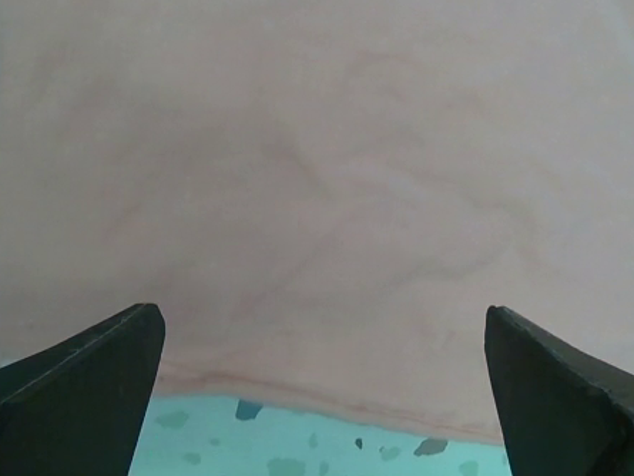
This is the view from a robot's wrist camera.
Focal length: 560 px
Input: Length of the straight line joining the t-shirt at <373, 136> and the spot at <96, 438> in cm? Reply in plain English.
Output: That's roughly 18.6cm.
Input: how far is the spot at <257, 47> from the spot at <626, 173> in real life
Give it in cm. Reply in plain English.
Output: Close to 23.5cm.
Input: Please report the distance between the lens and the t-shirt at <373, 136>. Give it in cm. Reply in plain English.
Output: The depth is 26.1cm.
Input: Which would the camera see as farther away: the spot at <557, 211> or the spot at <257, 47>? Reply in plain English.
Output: The spot at <557, 211> lies farther out.
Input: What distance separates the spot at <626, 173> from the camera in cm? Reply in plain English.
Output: Estimated at 32.5cm.
